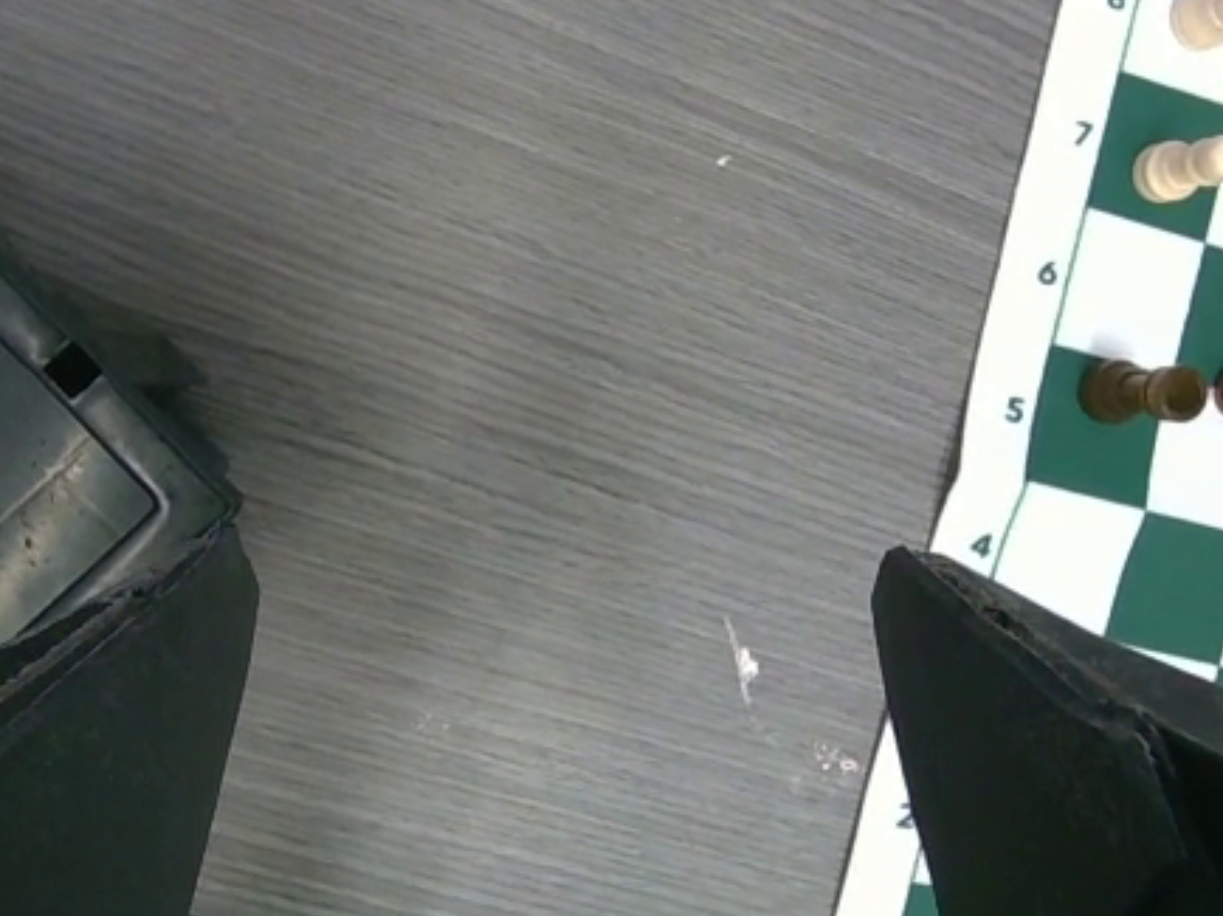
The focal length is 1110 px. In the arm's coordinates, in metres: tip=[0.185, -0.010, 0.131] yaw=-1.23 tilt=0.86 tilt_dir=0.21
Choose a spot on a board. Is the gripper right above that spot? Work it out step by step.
Board: at (1187, 579)
Going straight down, the gripper lands at: (496, 502)
Error right in the image ≈ 0.186 m
Error up in the image ≈ -0.023 m
Image right, in the arm's axes = (cos(yaw), sin(yaw)) = (cos(-1.23), sin(-1.23)) = (0.334, -0.942)
Image up, in the arm's axes = (-sin(yaw), cos(yaw)) = (0.942, 0.334)
Move = error right × image right + error up × image up = 0.186 × (0.334, -0.942) + (-0.023) × (0.942, 0.334) = (0.040, -0.183) m
Goal = tip + move = (0.185, -0.010) + (0.040, -0.183) = (0.225, -0.193) m
Length of the move = √(0.040² + (-0.183)²) = 0.187 m
Lined up (within 0.02 m)? 0.187 ≥ 0.02, so no
